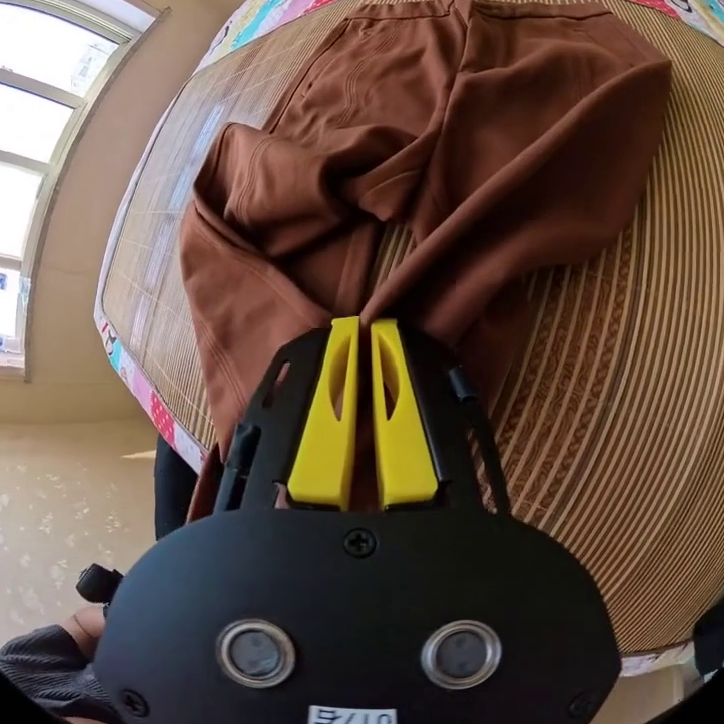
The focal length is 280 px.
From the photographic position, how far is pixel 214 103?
17.76 inches

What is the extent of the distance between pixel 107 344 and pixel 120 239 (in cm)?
36.4

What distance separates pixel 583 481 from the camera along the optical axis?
17.4cm

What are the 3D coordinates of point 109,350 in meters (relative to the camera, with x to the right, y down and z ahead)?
(-0.762, -0.009, 0.639)

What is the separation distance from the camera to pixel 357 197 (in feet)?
0.702

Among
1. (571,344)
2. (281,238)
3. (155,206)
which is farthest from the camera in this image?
(155,206)

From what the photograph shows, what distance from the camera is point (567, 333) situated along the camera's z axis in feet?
0.604

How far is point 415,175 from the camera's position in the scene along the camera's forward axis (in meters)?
0.199

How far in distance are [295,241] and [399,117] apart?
7.04 inches

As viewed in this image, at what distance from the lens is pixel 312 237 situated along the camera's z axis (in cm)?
24.8

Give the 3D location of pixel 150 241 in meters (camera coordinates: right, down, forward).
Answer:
(-0.536, -0.287, 0.539)

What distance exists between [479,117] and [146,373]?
70.3 centimetres

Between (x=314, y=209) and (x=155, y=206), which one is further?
(x=155, y=206)

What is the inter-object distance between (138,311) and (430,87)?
730 millimetres

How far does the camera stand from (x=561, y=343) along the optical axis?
187 mm

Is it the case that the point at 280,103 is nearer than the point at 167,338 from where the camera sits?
Yes

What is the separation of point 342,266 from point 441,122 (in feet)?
0.539

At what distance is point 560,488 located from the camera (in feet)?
0.600

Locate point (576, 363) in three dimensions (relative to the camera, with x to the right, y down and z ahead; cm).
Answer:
(16.7, 0.5, 18.1)

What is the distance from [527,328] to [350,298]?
0.154 metres

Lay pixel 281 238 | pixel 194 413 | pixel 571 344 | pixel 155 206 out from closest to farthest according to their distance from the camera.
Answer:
pixel 571 344 → pixel 281 238 → pixel 194 413 → pixel 155 206

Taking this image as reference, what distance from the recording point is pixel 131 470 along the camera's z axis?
1.207 m

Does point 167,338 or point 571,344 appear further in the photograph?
point 167,338
